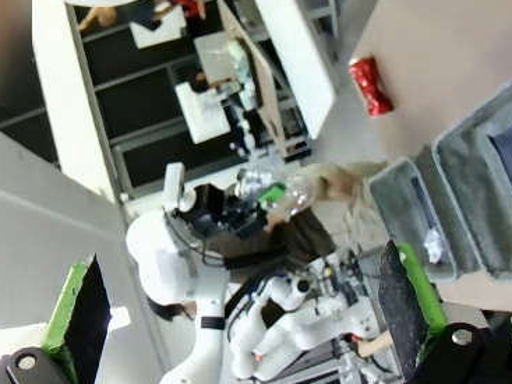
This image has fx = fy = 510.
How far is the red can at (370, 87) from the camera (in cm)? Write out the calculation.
Actual size ~ 12.0 cm
Edge pixels: (359, 58), (381, 114)
Size in the image = sqrt((381 - 359)**2 + (114 - 58)**2) = 60 px
Depth = focal length * actual size / size in the image = 510 * 12.0 / 60 = 102.0 cm
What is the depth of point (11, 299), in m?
2.670
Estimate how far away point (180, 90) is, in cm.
529.5
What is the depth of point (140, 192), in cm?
560.5
